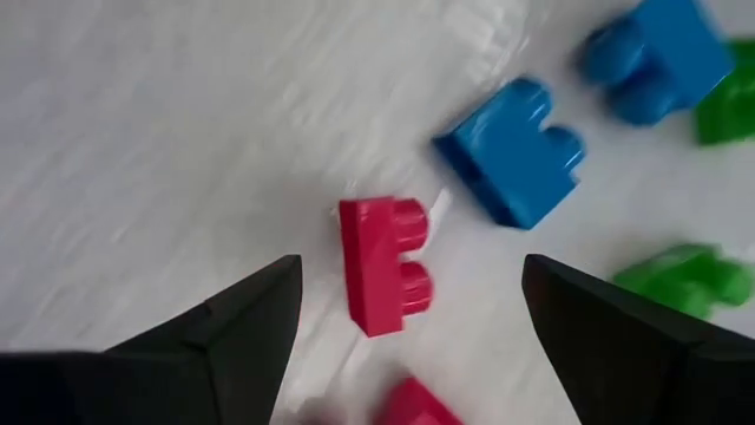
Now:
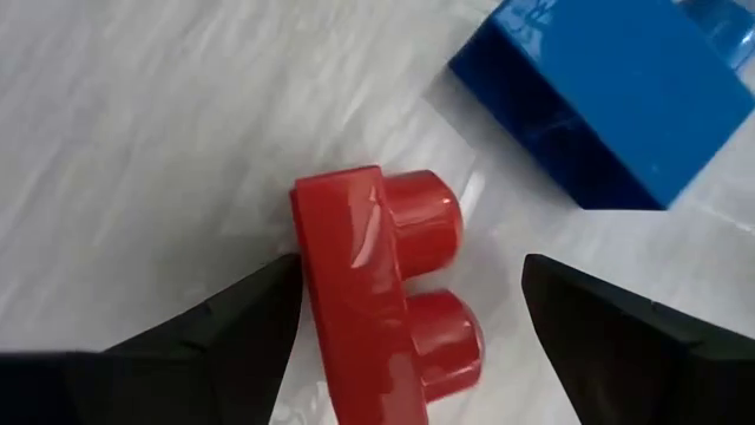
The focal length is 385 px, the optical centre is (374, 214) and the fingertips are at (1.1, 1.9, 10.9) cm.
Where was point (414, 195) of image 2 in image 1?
[406, 211]
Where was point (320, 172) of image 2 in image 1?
[354, 197]
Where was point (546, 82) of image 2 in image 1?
[478, 165]
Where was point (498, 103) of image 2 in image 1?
[457, 165]
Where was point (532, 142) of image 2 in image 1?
[474, 187]
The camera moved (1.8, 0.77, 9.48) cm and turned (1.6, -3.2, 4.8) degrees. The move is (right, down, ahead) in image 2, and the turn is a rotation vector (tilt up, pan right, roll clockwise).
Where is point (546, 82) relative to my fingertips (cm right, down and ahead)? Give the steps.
In image 1: (478, 165)
Lens distortion: small
With the camera's turn undone = (478, 165) rotated by (-1.6, 3.2, -4.8) degrees = (497, 166)
Disparity in y = 166 - 82 = 84 px
Pixels from centre = 166 - 214 = -48 px
Depth = (focal length * move down - pixels from centre * move ahead) / disparity = (385 * 0.77 - (-48) * 9.48) / 84 = (296.45 - (-455.04)) / 84 = 751.49 / 84 = 8.9 cm
Right of the camera = (x - centre x) * depth / focal length = (546 - 374) * 8.9 / 385 = 4.0 cm
Down from the camera = (y - centre y) * depth / focal length = (82 - 214) * 8.9 / 385 = -3.1 cm
Offset = (right, down, depth) - fingertips = (4.0, -3.1, 8.9) - (1.1, 1.9, 10.9) = (2.9, -5.0, -2.0) cm
Between the fingers? no
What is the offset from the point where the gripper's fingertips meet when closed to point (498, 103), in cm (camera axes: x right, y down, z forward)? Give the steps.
In image 1: (457, 165)
Lens distortion: small
With the camera's turn undone = (457, 165) rotated by (-1.6, 3.2, -4.8) degrees = (475, 168)
Disparity in y = 168 - 103 = 65 px
Pixels from centre = 168 - 214 = -46 px
Depth = (focal length * move down - pixels from centre * move ahead) / disparity = (385 * 0.77 - (-46) * 9.48) / 65 = (296.45 - (-436.08)) / 65 = 732.53 / 65 = 11.3 cm
Right of the camera = (x - centre x) * depth / focal length = (498 - 374) * 11.3 / 385 = 3.6 cm
Down from the camera = (y - centre y) * depth / focal length = (103 - 214) * 11.3 / 385 = -3.3 cm
Offset = (right, down, depth) - fingertips = (3.6, -3.3, 11.3) - (1.1, 1.9, 10.9) = (2.5, -5.2, 0.4) cm
Between the fingers? no
